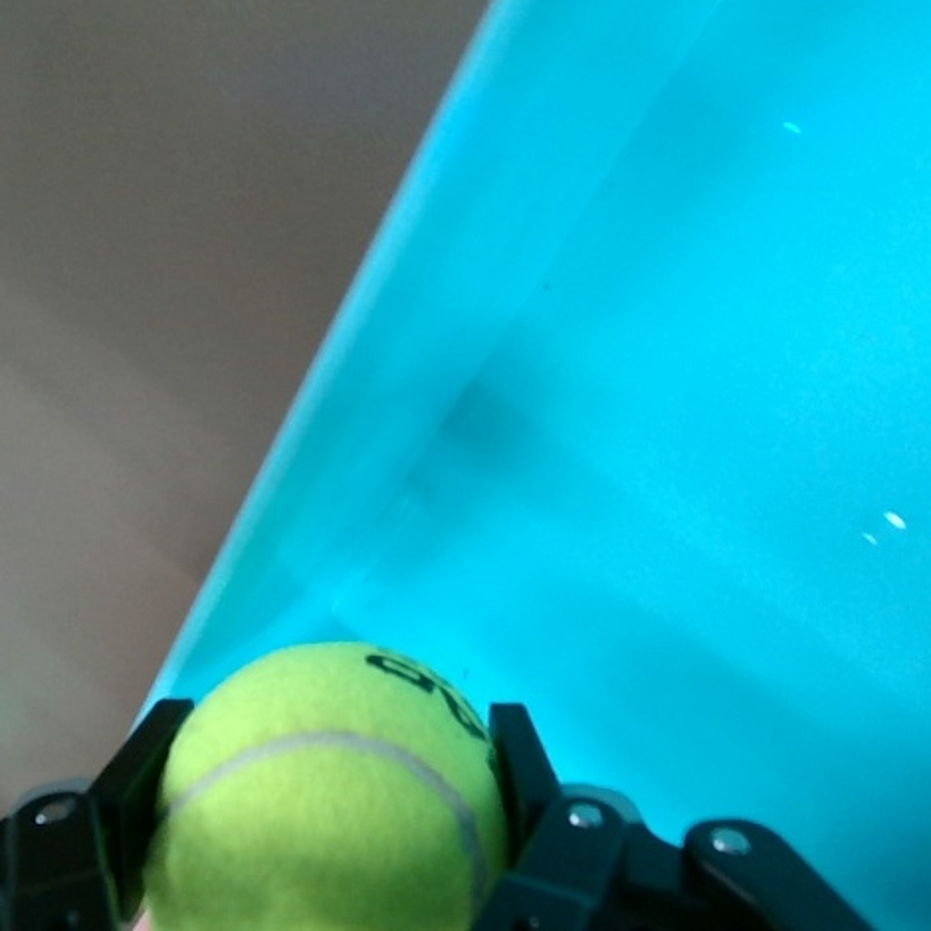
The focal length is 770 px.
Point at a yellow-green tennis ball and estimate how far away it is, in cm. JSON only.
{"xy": [333, 797], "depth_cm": 12.1}
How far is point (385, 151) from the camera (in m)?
0.215
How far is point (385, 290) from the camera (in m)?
0.231
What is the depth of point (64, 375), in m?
0.302
